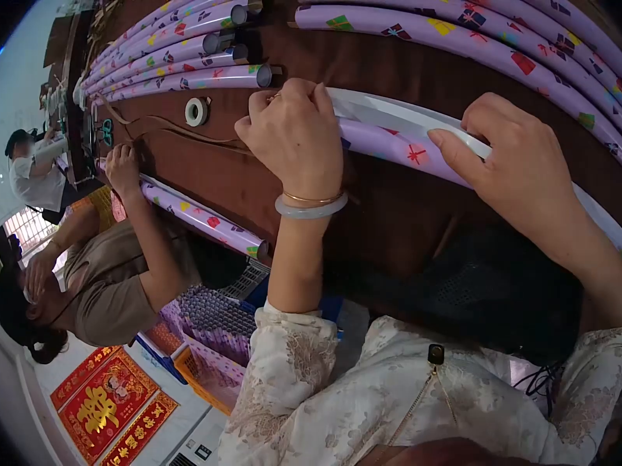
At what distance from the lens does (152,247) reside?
1.540ft

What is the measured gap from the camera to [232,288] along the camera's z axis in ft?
4.401

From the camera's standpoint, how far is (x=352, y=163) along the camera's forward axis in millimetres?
255

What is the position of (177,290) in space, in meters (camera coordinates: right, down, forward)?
(-0.357, 0.152, 0.553)

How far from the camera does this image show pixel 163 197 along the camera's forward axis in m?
0.407

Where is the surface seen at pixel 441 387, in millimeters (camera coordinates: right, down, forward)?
(139, 166, 187)

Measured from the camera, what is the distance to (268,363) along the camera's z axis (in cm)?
23.2

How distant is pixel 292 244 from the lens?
0.232 meters

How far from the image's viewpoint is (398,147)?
0.194 m

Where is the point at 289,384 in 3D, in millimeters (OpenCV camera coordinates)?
(-24, 162, 218)

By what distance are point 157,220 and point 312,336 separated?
45.2 centimetres

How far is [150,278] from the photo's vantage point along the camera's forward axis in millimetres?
457

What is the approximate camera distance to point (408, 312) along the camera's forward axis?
0.982ft

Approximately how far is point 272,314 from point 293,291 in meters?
0.049
